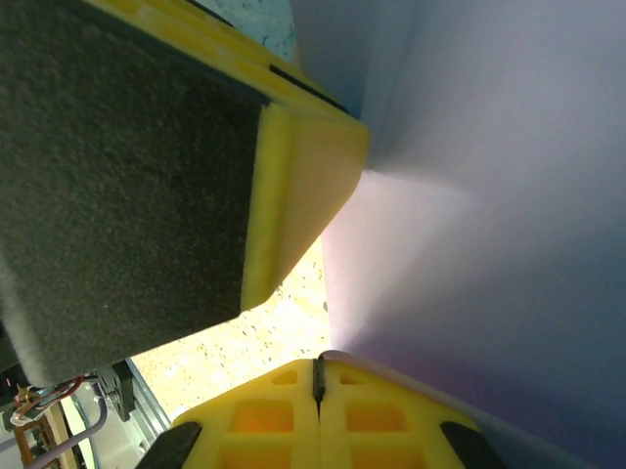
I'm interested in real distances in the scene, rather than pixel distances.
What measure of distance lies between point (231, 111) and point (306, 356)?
3.84 inches

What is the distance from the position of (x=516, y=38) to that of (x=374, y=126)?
0.102 ft

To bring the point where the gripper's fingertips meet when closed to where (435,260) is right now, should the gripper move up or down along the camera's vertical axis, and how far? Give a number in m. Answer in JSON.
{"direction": "up", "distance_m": 0.030}

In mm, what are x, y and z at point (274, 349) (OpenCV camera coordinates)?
(-14, 40, 138)

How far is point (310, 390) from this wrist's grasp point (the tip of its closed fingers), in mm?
21

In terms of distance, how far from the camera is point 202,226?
50 mm

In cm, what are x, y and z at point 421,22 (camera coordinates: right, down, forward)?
(2.0, -4.0, 7.0)

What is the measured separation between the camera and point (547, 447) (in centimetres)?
7.4

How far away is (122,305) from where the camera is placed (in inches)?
2.09

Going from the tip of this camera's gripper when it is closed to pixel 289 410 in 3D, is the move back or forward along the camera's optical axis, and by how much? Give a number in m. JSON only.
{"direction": "back", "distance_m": 0.024}

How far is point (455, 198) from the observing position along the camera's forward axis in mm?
74

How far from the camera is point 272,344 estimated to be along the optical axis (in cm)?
13.9

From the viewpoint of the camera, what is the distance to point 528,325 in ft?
0.231

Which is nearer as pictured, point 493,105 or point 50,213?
point 50,213

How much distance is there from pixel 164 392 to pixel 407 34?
258 millimetres

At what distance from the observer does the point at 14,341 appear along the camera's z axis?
0.051 metres

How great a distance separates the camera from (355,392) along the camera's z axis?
7.2cm

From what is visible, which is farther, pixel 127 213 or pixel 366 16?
pixel 366 16

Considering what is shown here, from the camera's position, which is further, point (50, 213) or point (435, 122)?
point (435, 122)

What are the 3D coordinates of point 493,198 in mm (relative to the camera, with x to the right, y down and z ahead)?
(32, -7, 69)

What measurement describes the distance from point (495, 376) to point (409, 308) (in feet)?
0.074

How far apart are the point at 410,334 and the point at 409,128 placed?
0.048 m

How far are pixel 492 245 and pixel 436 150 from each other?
21mm

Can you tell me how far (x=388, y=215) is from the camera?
0.087 meters

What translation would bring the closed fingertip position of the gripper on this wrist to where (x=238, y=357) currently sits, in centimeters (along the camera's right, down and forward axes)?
(-3.4, 1.5, 6.8)
